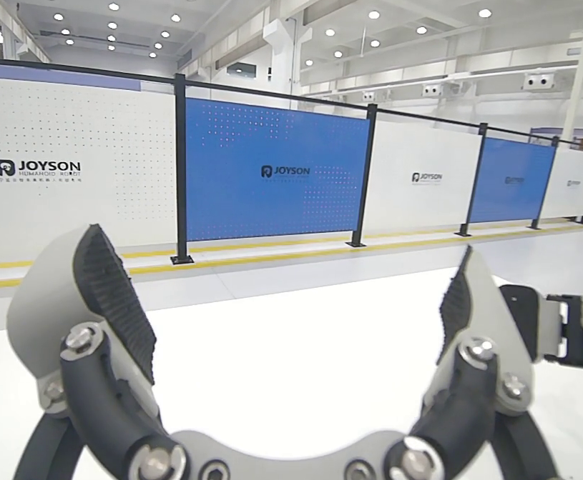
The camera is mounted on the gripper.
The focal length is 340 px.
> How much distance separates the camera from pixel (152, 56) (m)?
The camera is 8.750 metres from pixel (152, 56).
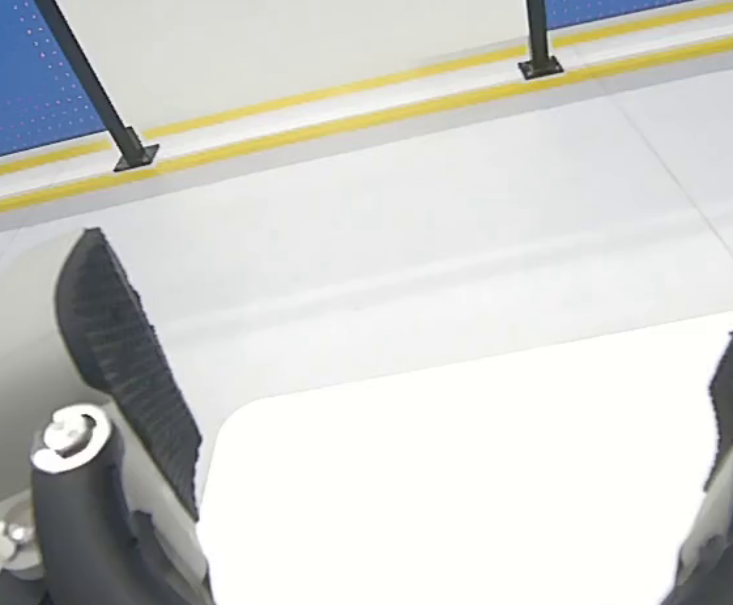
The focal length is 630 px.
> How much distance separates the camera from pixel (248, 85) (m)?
The camera is 2.171 metres from pixel (248, 85).
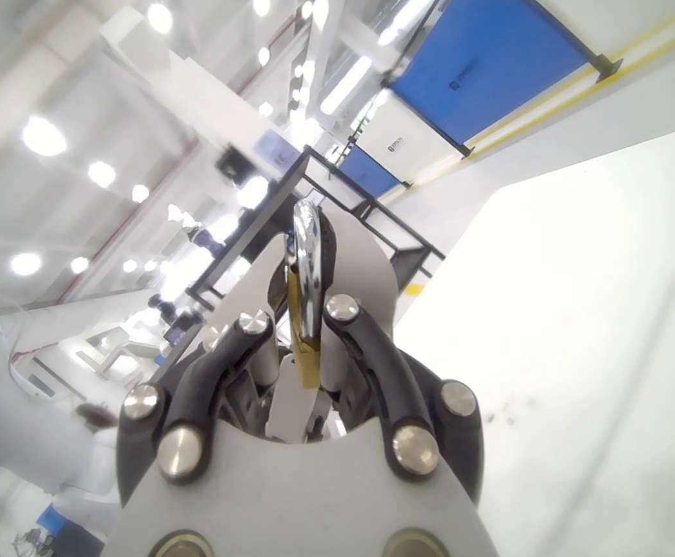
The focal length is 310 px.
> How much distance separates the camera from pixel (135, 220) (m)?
The camera is 4.522 metres from pixel (135, 220).
